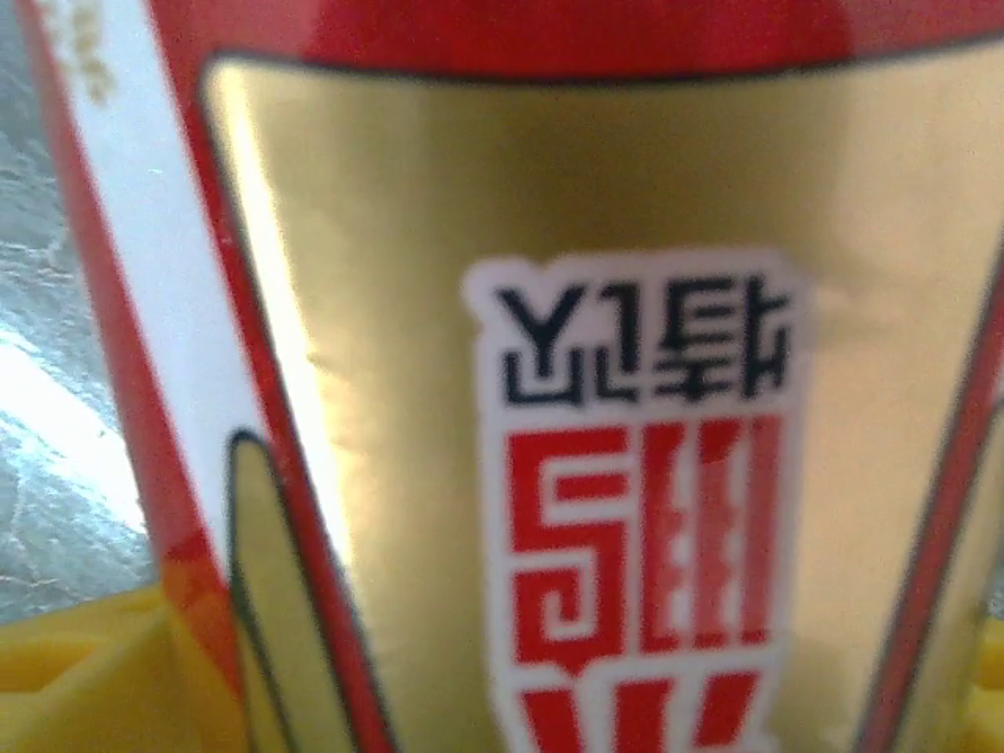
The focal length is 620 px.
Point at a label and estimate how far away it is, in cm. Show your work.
Pixel: (643, 375)
Edges: (483, 501), (796, 501)
Span in the image = 796 - 483 = 313 px
Real span ≈ 2.2 cm
Distance = focal length · real span / span in the image = 620 · 2.2 / 313 = 4.4 cm
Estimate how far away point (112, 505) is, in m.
0.09
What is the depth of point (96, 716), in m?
0.06
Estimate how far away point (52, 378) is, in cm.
9.0
